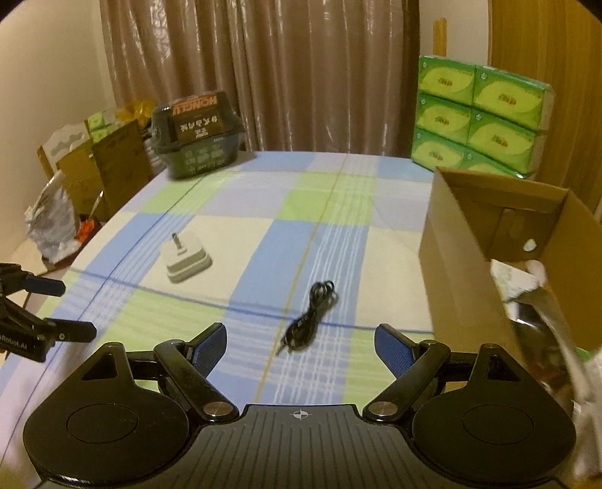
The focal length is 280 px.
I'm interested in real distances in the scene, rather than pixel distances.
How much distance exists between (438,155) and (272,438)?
1.941 ft

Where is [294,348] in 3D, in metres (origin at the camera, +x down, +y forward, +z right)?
(0.087, 0.273, -0.005)

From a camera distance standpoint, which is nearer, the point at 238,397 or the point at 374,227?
the point at 238,397

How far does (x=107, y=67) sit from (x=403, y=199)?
2.00 metres

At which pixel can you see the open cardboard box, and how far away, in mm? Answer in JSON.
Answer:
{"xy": [485, 240], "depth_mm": 311}

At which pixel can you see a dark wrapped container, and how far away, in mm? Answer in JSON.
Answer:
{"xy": [198, 137], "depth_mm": 518}

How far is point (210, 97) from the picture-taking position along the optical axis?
1.625 ft

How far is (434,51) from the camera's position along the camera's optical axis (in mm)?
680

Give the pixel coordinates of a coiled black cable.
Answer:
[307,318]

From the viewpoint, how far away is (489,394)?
52 mm

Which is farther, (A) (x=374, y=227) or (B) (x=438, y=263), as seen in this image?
(A) (x=374, y=227)

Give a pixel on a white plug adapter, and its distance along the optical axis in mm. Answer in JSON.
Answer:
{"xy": [186, 258], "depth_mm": 343}

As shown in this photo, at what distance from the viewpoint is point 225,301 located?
32.3 cm

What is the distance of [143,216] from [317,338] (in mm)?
416

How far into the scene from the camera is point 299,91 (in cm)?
125.9

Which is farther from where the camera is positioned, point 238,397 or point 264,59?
point 264,59

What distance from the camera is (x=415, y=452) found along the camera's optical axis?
0.04m

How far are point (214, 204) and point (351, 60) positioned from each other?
1112 millimetres

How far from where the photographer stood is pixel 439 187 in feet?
0.84

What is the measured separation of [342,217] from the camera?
42.9 cm

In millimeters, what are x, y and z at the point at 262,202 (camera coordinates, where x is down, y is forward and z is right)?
(-100, 478, -64)
